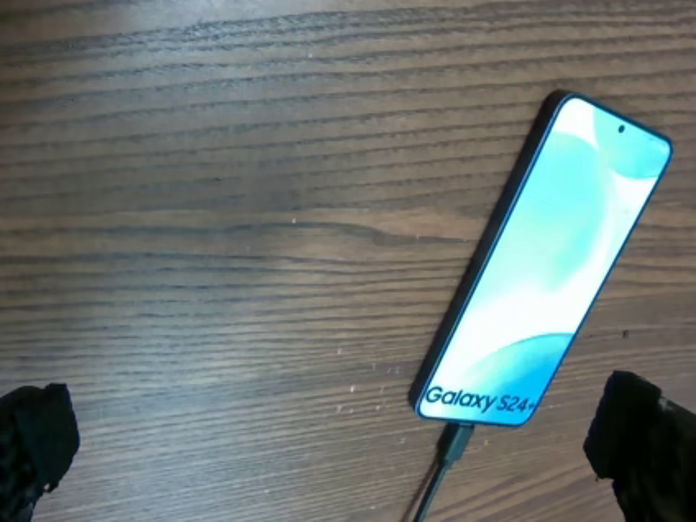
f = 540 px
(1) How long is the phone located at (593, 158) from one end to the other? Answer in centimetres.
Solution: 15.6 centimetres
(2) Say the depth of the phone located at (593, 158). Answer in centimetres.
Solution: 22.6 centimetres
